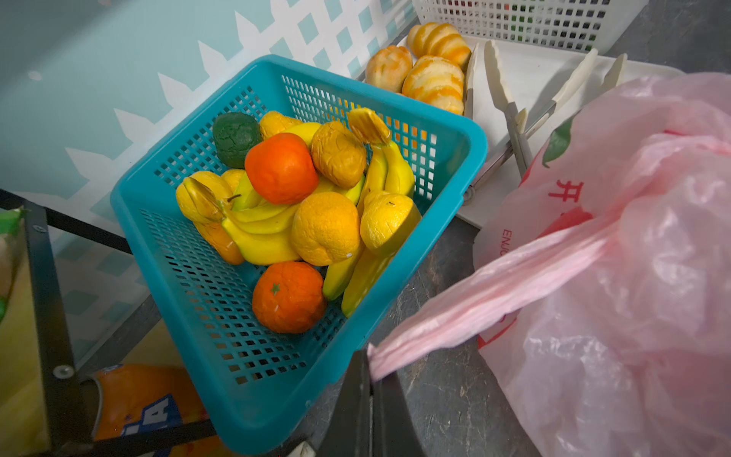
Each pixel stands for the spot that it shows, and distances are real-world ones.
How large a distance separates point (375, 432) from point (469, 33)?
492 millimetres

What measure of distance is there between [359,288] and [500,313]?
0.17m

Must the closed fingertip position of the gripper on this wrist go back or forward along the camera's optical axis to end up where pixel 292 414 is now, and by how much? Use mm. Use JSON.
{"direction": "forward", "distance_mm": 50}

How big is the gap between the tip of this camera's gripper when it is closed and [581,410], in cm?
9.9

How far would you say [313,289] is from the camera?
0.798 feet

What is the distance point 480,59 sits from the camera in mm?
392

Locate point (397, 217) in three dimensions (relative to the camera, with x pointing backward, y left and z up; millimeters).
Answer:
(-211, -22, 2)

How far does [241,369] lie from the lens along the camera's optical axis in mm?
185

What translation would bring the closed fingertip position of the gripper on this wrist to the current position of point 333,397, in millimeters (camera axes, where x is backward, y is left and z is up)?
(-143, 34, -103)

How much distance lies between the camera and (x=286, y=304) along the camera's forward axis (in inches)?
9.03

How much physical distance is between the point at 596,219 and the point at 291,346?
0.837 ft

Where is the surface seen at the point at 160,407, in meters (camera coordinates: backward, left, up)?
(-0.175, 0.144, -0.120)

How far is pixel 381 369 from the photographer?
0.08 meters

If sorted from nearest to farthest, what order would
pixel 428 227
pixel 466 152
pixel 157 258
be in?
pixel 428 227
pixel 466 152
pixel 157 258

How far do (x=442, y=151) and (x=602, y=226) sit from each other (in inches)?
6.29

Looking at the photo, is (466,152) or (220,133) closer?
(466,152)

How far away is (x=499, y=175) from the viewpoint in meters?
0.28

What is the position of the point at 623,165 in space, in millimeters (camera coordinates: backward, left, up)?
(-96, -96, 19)

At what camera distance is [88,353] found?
36.1cm

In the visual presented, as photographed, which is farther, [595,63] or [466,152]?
[595,63]

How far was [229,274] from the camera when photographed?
0.985ft

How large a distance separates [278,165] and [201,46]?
20.1 cm

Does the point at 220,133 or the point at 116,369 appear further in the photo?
the point at 220,133

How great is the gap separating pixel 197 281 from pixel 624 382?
30.5cm

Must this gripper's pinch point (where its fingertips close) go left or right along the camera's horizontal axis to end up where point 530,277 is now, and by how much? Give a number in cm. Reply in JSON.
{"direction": "right", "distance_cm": 5.2}

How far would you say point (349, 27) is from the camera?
0.46 metres

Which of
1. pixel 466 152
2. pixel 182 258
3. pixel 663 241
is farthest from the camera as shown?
pixel 182 258
